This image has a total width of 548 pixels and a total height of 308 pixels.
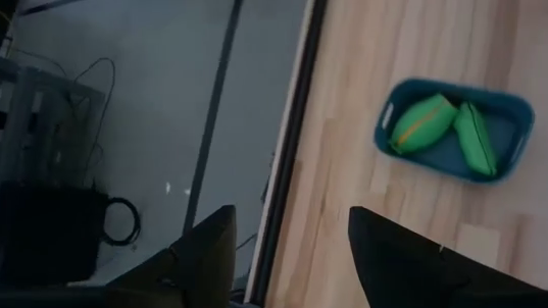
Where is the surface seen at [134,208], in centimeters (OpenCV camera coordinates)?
(-89.5, 34.8, 206.2)

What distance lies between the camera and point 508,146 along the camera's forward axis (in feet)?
1.321

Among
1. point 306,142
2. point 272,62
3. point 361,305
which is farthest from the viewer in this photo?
point 272,62

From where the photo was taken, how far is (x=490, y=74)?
43.5 centimetres

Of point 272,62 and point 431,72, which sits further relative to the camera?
point 272,62

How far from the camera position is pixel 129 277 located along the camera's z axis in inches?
2.34

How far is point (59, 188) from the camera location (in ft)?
6.684

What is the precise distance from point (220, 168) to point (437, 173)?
141.3cm

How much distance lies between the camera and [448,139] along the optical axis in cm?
44.1

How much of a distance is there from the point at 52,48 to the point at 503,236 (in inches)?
151.65

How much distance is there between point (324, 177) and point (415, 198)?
139 mm

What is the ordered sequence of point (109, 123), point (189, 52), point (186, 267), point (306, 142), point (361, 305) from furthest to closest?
point (109, 123) > point (189, 52) > point (306, 142) > point (361, 305) > point (186, 267)

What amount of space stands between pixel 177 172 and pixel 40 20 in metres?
2.926

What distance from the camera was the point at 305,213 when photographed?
1.751ft

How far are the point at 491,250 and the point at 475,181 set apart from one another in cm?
8.9

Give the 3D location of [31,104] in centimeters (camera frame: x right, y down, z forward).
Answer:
(-163.5, -33.4, 215.7)

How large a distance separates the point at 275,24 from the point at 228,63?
0.339 m

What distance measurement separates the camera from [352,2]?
563 mm

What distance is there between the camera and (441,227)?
0.430 metres

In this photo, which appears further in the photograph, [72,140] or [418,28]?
[72,140]

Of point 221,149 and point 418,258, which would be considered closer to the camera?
point 418,258

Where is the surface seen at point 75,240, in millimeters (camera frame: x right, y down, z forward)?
(-1293, 559, 2065)

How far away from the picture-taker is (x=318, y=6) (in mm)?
588
